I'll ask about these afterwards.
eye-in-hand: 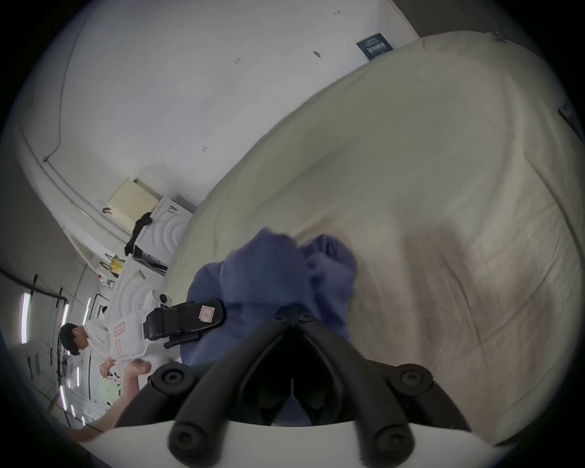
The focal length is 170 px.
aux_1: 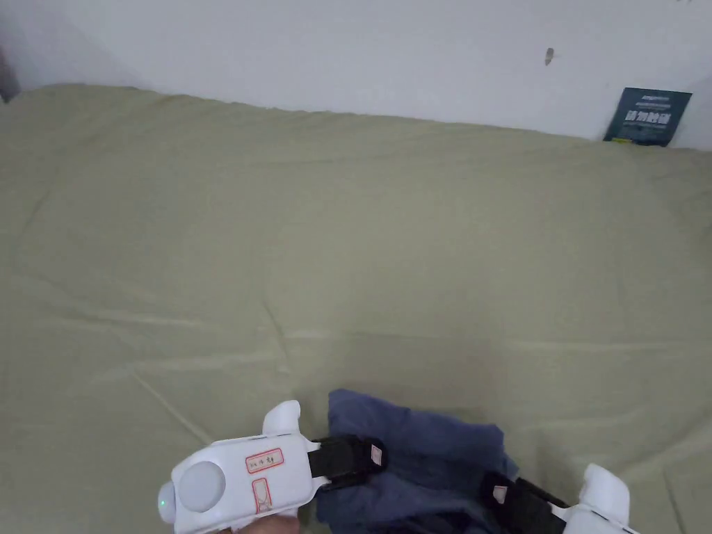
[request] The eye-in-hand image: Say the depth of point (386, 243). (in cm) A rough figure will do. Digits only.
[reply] 12
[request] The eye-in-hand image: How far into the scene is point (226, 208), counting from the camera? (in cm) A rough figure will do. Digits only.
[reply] 52
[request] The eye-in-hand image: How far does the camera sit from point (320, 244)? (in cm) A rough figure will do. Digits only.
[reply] 16
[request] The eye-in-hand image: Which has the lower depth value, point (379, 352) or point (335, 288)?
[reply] point (379, 352)
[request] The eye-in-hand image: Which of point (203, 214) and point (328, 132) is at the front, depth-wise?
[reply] point (328, 132)
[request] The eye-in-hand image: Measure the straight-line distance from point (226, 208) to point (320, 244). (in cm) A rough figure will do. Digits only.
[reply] 44
